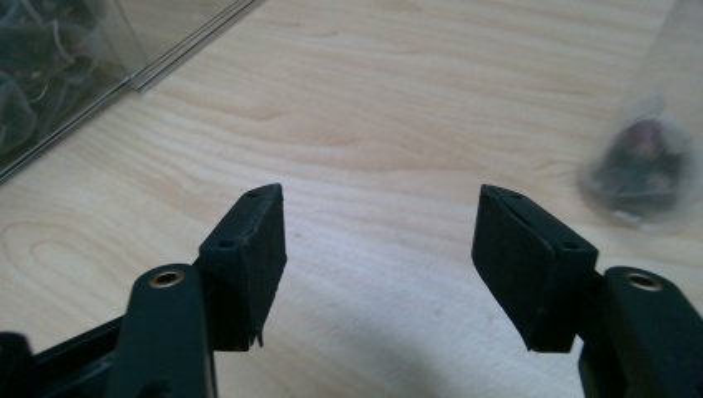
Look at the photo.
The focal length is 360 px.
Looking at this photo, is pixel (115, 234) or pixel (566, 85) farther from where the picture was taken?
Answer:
Pixel (566, 85)
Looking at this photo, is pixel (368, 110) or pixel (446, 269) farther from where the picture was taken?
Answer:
Pixel (368, 110)
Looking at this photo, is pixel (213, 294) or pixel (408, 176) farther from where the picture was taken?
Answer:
Pixel (408, 176)
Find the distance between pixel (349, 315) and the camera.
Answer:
14 cm
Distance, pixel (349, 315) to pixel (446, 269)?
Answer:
5 cm
